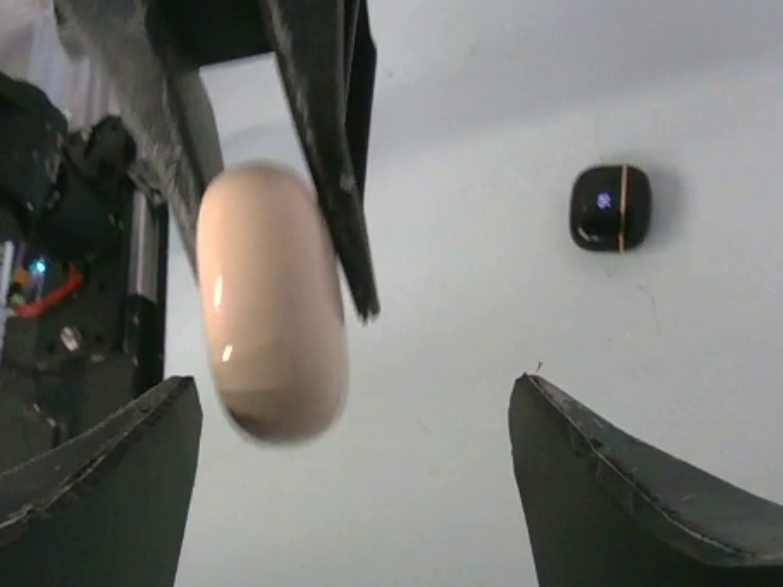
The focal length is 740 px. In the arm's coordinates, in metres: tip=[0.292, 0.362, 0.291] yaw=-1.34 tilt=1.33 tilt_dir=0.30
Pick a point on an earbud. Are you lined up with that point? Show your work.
Earbud: pixel (267, 253)
Where the gripper would land if lowered straight down: (354, 389)
Error right in the picture: about -0.004 m
Error up in the picture: about 0.013 m
Picture right, in the arm's axes = (cos(yaw), sin(yaw)) = (cos(-1.34), sin(-1.34)) = (0.229, -0.973)
Picture up, in the arm's axes = (-sin(yaw), cos(yaw)) = (0.973, 0.229)
Move = error right * picture right + error up * picture up = -0.004 * (0.229, -0.973) + 0.013 * (0.973, 0.229) = (0.012, 0.007) m
Target = tip + move = (0.292, 0.362) + (0.012, 0.007) = (0.304, 0.369) m
Length of the move = sqrt(0.012^2 + 0.007^2) = 0.014 m
Lined up (within 0.02 m)? 0.014 < 0.02, so yes
